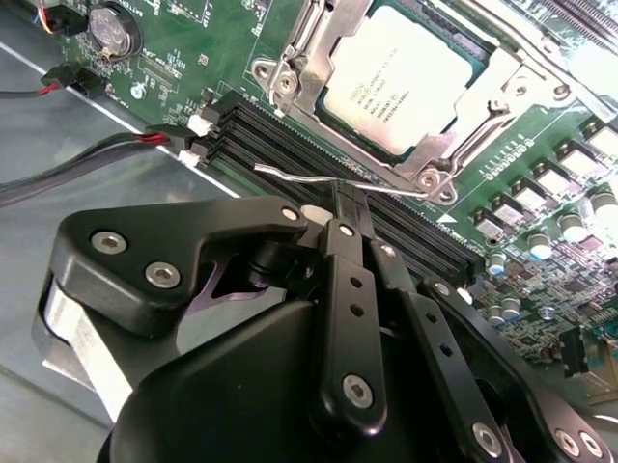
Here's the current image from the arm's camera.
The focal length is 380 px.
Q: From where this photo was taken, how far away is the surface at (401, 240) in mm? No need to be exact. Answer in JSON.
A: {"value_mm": 187}
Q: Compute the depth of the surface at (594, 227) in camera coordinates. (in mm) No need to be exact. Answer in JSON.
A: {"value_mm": 151}
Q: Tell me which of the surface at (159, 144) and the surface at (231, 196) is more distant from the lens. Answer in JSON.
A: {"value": "surface at (231, 196)"}
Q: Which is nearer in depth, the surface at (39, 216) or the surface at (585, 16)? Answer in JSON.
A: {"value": "surface at (585, 16)"}
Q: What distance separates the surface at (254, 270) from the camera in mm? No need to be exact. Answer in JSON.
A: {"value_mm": 114}
